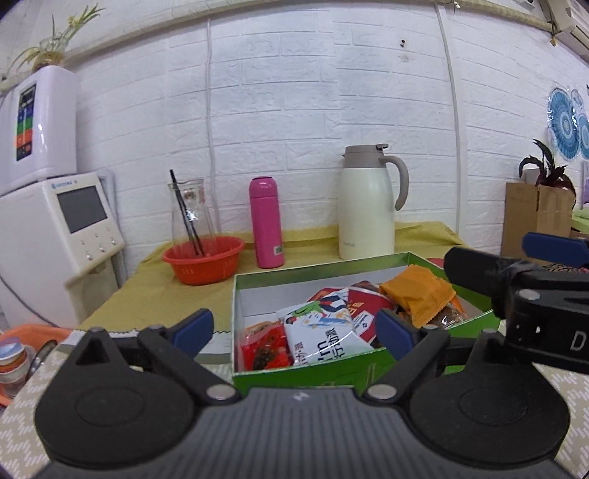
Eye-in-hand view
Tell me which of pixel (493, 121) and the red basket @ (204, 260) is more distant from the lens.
Pixel (493, 121) is deeper.
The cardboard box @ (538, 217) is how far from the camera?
Its depth is about 58.0 centimeters.
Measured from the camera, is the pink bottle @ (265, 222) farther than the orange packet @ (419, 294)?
yep
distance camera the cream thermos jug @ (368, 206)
56.6 centimeters from the camera.
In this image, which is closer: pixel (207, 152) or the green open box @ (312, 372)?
The green open box @ (312, 372), it seems.
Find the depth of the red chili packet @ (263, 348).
Roughly 25.6 centimeters.
